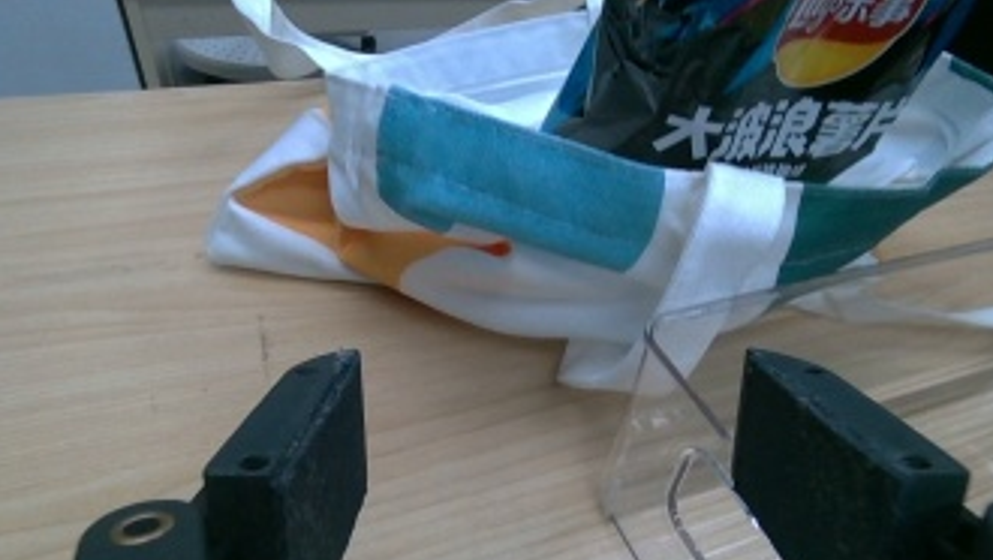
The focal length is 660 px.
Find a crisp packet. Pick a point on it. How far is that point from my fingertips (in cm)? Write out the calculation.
Where the fingertips would meet: pixel (540, 402), depth ≈ 11.4 cm
Crisp packet: pixel (762, 82), depth ≈ 22.4 cm
Ahead = object depth − fingertip depth = 22.4 − 11.4 = 11.0 cm
Right of the fingertips ≈ 8.6 cm
Down from the fingertips ≈ -10.3 cm
Distance = √(ahead² + right² + down²) = √(11.0² + 8.6² + (-10.3)²) = 17.4 cm
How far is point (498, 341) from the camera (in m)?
0.290
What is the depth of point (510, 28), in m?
0.366
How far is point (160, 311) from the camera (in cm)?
28.6
